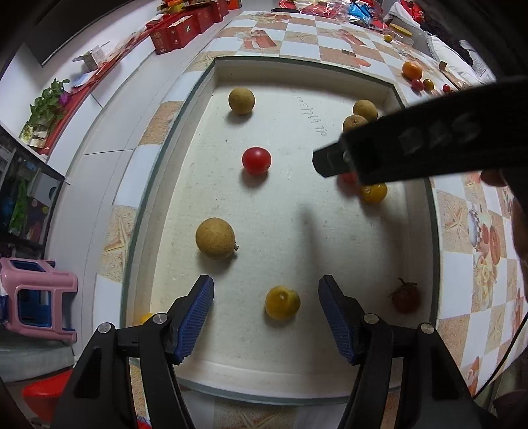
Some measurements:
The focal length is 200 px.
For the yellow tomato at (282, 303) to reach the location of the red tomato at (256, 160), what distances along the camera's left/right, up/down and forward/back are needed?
Left 1.6 cm; up 9.2 cm; forward 2.6 cm.
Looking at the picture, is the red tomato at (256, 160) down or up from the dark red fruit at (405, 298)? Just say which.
Up.
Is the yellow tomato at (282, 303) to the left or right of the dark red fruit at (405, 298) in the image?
Left.
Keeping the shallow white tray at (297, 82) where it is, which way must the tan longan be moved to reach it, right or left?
Right.
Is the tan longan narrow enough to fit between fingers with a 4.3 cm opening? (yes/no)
Yes.
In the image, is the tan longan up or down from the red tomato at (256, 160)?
Down.
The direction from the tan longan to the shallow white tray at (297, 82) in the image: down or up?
Up.
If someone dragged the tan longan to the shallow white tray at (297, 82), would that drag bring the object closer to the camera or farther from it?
Farther.
